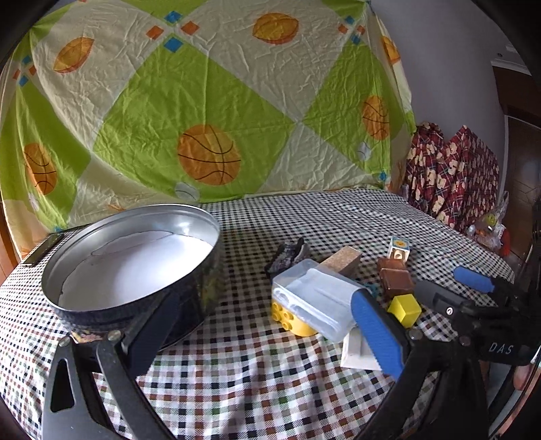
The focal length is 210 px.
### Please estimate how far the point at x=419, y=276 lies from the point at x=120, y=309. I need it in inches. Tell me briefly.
Between the point at x=419, y=276 and the point at x=120, y=309, the distance is 14.6 in.

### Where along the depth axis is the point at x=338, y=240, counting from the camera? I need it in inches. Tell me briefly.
Along the camera's viewing axis, the point at x=338, y=240 is 14.1 in out.

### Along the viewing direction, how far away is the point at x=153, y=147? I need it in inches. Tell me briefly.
The camera sees the point at x=153, y=147 at a depth of 16.3 in.

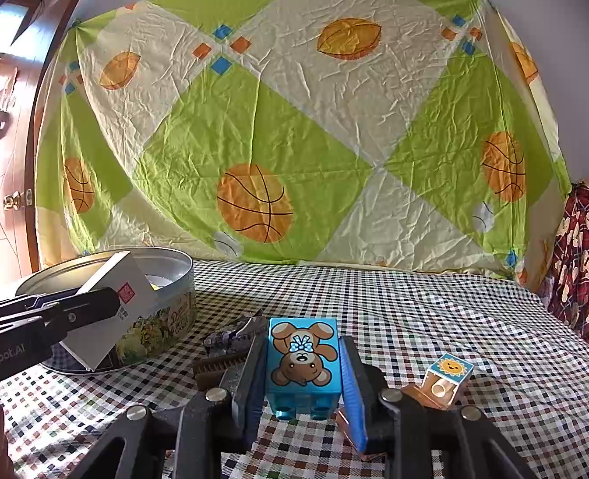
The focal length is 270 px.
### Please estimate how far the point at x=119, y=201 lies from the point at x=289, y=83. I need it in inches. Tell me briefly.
Between the point at x=119, y=201 and the point at x=289, y=83, the distance is 19.1 in.

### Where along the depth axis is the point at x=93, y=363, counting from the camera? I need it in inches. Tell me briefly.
Along the camera's viewing axis, the point at x=93, y=363 is 4.7 in out.

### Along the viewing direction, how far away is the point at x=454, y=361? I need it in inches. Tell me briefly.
The camera sees the point at x=454, y=361 at a depth of 7.2 in.

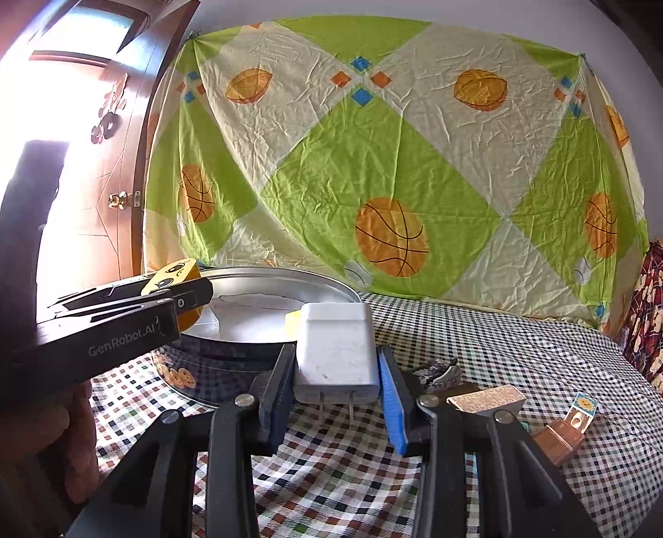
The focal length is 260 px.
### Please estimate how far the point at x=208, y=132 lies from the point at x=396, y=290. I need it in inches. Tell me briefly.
Between the point at x=208, y=132 and the point at x=396, y=290, the distance is 25.6 in.

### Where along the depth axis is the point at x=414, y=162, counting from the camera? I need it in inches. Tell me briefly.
Along the camera's viewing axis, the point at x=414, y=162 is 18.5 in out.

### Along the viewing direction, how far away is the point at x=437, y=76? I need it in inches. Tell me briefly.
The camera sees the point at x=437, y=76 at a depth of 16.4 in.

